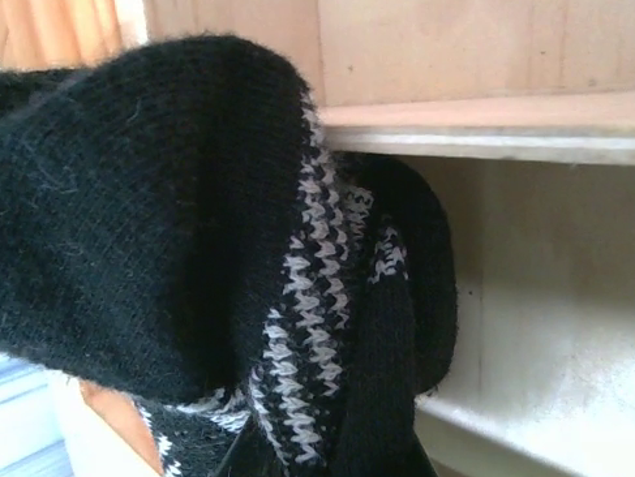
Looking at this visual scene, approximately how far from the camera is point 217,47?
2.67 inches

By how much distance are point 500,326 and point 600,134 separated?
6.7 centimetres

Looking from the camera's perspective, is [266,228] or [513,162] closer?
[266,228]

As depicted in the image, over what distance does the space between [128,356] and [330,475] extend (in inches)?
1.24

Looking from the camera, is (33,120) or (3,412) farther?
(3,412)

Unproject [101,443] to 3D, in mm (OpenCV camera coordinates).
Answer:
(-172, 163, 406)

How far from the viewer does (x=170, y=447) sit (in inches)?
3.74

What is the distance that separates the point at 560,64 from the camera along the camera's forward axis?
0.090 meters

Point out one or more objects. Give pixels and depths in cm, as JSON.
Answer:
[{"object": "striped sock", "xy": [166, 219], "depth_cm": 6.3}]

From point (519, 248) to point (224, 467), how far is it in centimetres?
7.2

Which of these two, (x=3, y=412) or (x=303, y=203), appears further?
(x=3, y=412)

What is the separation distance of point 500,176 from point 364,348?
2.03 inches

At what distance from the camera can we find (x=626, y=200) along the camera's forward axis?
88 millimetres

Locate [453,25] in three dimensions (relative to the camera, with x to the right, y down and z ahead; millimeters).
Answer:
(27, -43, 103)

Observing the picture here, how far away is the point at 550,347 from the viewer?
0.105 m

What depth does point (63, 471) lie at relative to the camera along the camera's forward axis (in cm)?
58.1

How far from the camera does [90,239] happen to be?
6.4cm

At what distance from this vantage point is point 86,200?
2.46 inches
